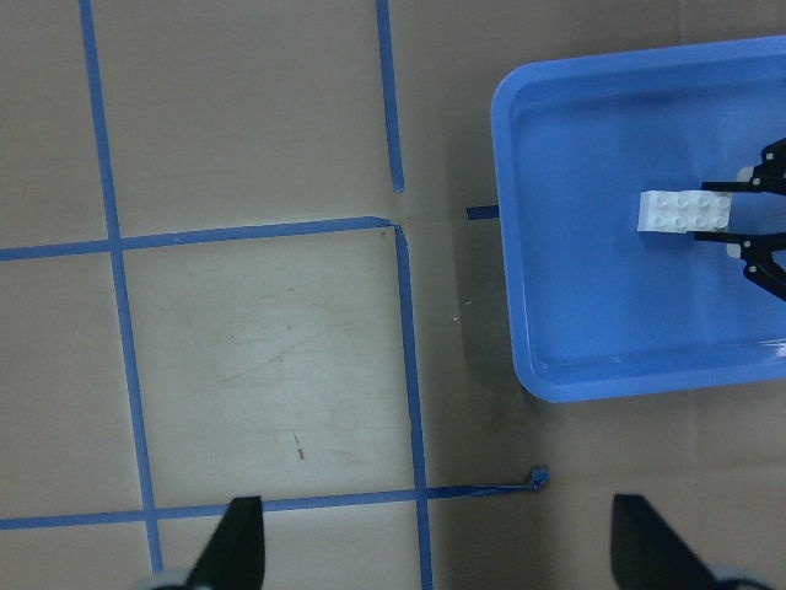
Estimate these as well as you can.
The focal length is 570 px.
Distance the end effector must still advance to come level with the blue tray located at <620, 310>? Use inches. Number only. 12.9
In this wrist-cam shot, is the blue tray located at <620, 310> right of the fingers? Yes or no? yes
